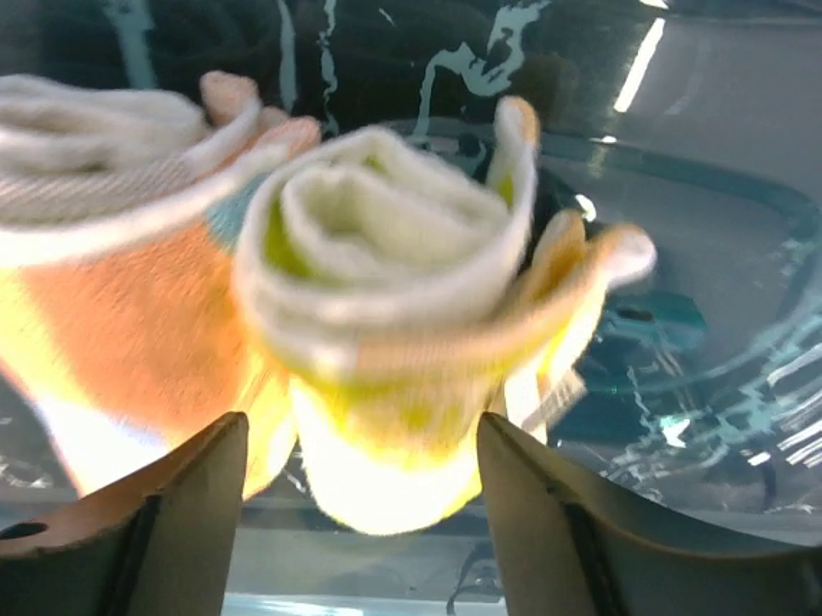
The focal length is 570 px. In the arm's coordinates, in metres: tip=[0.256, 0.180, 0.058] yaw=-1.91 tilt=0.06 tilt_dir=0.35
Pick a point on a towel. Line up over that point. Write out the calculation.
Towel: pixel (61, 237)
Spot straight below the gripper: (361, 423)
Error right in the image ≈ -0.049 m
Error up in the image ≈ 0.067 m
Image right, in the arm's axes = (cos(yaw), sin(yaw)) = (cos(-1.91), sin(-1.91)) = (-0.333, -0.943)
Image up, in the arm's axes = (-sin(yaw), cos(yaw)) = (0.943, -0.333)
Move = error right × image right + error up × image up = -0.049 × (-0.333, -0.943) + 0.067 × (0.943, -0.333) = (0.079, 0.024) m
New position = tip + move = (0.256, 0.180) + (0.079, 0.024) = (0.335, 0.204) m
Length of the move = √(0.079² + 0.024²) = 0.083 m
Lined up already (within 0.02 m)? 0.083 ≥ 0.02, so no
